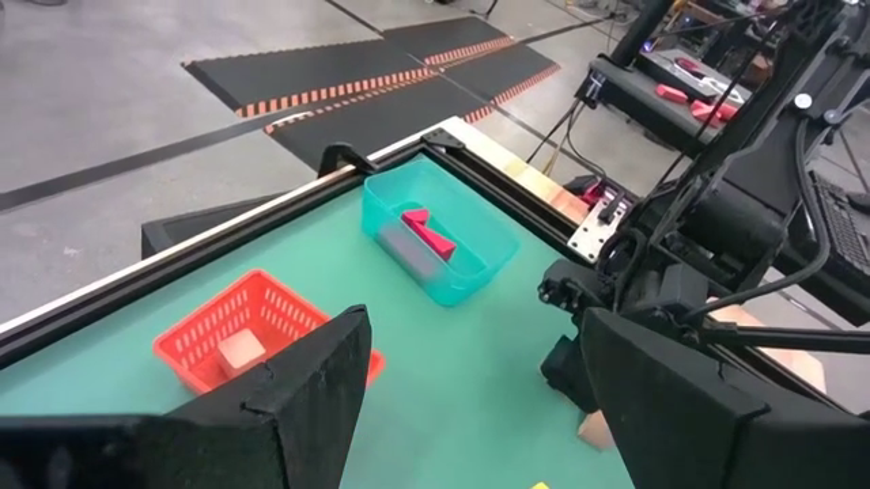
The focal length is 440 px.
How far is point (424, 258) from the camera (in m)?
0.52
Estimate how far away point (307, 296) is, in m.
0.48
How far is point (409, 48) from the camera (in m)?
3.01
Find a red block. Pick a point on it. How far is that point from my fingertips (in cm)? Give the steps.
Where the fingertips would meet: at (479, 325), depth ≈ 11.0 cm
Red block: at (437, 242), depth ≈ 55.7 cm
Ahead = object depth - fingertip depth = 55.7 - 11.0 = 44.7 cm
Right of the fingertips ≈ -1.3 cm
Down from the fingertips ≈ -2.7 cm
Total distance = √(ahead² + right² + down²) = √(44.7² + (-1.3)² + (-2.7)²) = 44.8 cm
